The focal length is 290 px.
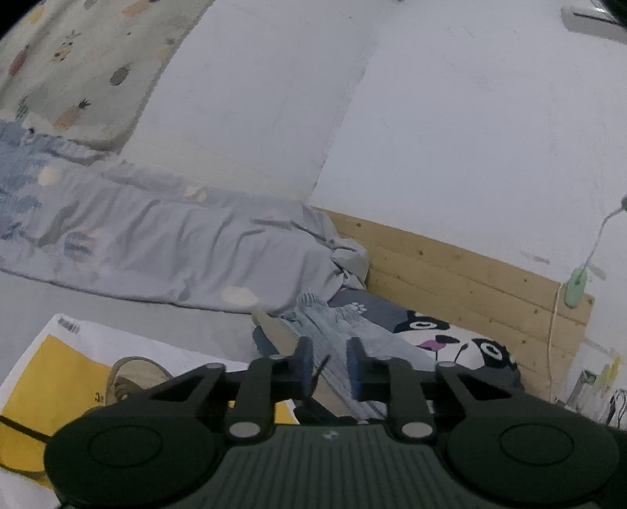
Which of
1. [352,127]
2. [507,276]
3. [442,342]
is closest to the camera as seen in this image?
[442,342]

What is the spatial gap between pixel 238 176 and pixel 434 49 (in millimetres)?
1361

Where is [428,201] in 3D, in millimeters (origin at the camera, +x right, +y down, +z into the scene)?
(413, -307, 1164)

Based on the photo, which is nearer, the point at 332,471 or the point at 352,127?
the point at 332,471

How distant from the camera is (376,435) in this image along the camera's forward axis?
56 mm

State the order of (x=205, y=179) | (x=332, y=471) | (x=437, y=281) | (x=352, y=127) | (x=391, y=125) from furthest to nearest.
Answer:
(x=352, y=127) → (x=391, y=125) → (x=205, y=179) → (x=437, y=281) → (x=332, y=471)

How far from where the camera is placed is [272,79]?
126.8 centimetres

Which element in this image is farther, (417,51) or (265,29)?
(417,51)

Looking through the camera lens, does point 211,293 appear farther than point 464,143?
No

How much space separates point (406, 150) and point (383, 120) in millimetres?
289

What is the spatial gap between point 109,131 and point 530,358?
1.770m

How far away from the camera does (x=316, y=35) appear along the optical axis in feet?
4.277

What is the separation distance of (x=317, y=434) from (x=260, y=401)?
2.1cm

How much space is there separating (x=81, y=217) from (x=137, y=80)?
2.527ft

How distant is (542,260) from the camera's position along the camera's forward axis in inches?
32.48

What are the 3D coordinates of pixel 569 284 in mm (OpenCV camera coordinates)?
(754, 34, 697)

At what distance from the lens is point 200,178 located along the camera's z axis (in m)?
1.214

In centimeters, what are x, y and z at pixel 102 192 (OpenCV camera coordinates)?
(-63.9, -23.0, 61.3)

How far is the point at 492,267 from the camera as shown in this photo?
0.895 meters

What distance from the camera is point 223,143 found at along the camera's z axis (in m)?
1.234

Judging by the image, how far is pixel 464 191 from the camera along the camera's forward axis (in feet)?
3.493

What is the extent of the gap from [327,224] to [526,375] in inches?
40.09

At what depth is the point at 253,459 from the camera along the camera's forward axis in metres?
0.049
